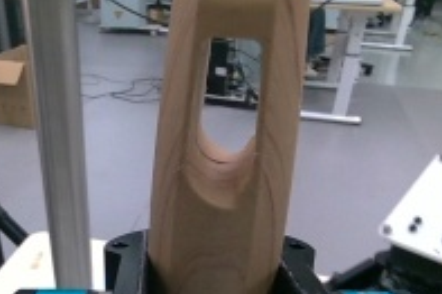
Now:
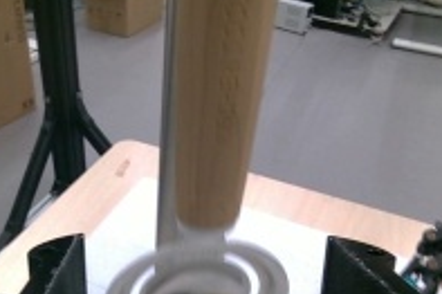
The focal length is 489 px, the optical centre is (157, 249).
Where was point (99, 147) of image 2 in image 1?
[16, 237]
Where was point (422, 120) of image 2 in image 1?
[314, 177]
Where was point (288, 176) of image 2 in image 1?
hidden
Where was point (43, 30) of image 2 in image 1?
out of view
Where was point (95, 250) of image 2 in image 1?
out of view
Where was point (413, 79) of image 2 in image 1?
[300, 143]
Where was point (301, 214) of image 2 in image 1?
hidden
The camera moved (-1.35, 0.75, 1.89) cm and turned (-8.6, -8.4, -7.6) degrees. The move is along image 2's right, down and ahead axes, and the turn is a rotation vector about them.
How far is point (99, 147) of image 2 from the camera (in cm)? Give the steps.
Same point in image 1: (16, 237)
Lens distortion: small
Corrected for the turn = (16, 237) rotated by (8.6, 8.4, 7.6) degrees = (97, 151)
Parallax in y = 151 − 147 = 4 px, too small to triangulate
Depth by eye ≈ 150.0 cm
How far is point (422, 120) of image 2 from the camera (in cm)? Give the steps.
Same point in image 1: (314, 177)
Lens distortion: small
Corrected for the turn = (314, 177) rotated by (8.6, 8.4, 7.6) degrees = (419, 122)
Parallax in x = 419 − 422 = -3 px, too small to triangulate
Depth by eye ≈ 209.3 cm
